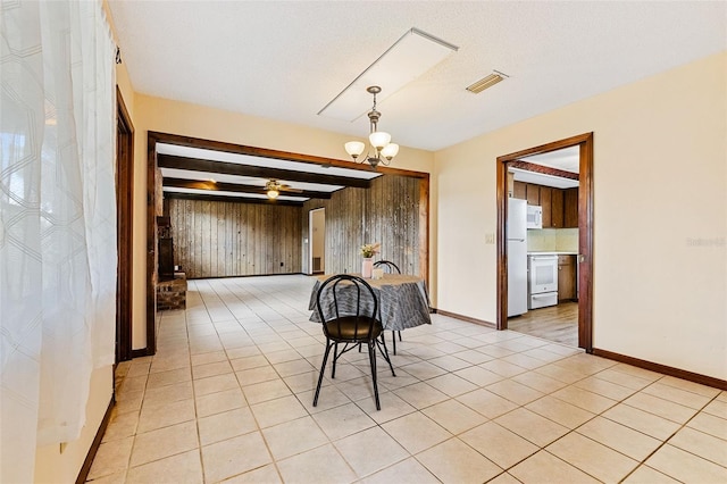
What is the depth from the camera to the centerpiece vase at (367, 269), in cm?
295.1
